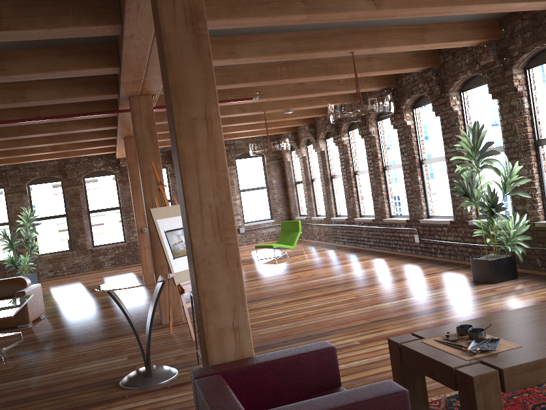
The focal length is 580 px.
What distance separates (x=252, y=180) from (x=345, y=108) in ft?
36.4

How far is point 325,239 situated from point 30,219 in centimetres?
776

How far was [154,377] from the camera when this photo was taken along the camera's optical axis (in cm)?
526

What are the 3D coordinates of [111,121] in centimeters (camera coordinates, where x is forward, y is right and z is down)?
(1045, -292, -151)

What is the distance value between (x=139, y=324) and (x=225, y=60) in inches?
152

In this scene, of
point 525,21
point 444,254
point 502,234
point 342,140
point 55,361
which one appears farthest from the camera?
point 342,140

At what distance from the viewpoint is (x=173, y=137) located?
11.7ft

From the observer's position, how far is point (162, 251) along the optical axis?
25.5 ft

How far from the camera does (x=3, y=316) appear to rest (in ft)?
22.4

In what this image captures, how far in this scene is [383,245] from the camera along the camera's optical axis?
11.9 meters

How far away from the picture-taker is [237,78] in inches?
318

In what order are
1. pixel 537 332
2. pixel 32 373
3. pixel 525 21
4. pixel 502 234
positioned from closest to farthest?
pixel 537 332, pixel 32 373, pixel 525 21, pixel 502 234

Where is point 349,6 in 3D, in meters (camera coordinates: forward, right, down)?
(5.37, 0.72, -1.85)

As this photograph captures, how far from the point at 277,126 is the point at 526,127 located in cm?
762

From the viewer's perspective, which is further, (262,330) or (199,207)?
(262,330)

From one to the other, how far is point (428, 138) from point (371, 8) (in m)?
4.95

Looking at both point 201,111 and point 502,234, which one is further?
point 502,234

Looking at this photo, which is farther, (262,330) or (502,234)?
(502,234)

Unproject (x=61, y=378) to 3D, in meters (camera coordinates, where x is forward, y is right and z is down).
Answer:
(5.88, -2.13, 1.74)

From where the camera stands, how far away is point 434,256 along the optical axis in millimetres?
10015

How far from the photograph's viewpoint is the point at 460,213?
9.09 metres

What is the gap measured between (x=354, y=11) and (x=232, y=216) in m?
2.81

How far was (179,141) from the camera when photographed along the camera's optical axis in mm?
3474
